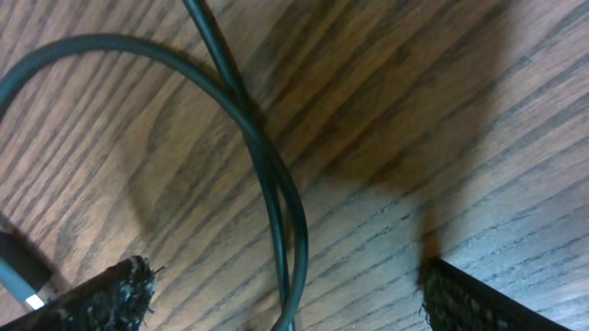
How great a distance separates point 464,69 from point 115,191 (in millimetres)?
116

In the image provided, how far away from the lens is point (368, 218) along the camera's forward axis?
0.311 ft

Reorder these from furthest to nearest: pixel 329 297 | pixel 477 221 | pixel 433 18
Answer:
1. pixel 329 297
2. pixel 477 221
3. pixel 433 18

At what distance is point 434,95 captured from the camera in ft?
0.248

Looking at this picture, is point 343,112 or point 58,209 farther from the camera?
point 58,209

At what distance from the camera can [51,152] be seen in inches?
4.06

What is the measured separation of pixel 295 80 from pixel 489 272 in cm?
8.7

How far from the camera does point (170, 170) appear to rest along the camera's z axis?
0.324ft

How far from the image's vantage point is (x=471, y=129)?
0.078 metres

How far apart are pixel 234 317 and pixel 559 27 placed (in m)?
0.141

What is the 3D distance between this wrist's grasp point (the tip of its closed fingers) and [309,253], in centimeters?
1.2

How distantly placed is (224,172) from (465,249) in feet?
0.264

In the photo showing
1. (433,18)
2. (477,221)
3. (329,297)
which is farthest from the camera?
(329,297)

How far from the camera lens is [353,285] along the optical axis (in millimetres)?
108

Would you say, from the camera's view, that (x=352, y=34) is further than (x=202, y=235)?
No

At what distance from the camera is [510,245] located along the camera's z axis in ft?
0.298

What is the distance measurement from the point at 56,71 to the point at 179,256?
75 mm

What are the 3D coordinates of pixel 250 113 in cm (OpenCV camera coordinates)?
(-1.2, -1.4, 8.5)

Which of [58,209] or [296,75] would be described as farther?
[58,209]

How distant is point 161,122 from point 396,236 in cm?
8.2

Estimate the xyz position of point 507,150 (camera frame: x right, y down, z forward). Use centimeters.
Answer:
(5.8, -0.4, 7.9)

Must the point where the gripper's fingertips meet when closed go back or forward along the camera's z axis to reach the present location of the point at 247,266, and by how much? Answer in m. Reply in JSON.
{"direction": "forward", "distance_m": 0.017}

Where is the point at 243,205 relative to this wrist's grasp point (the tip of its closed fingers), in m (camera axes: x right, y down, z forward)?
(-0.016, -0.021, 0.005)

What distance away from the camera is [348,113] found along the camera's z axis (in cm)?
8.1

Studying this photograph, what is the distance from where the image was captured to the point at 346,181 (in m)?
0.090

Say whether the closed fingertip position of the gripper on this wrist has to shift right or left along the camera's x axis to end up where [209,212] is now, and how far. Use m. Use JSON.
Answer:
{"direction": "left", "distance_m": 0.028}

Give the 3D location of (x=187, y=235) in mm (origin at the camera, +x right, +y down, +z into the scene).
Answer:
(-39, 27, 110)
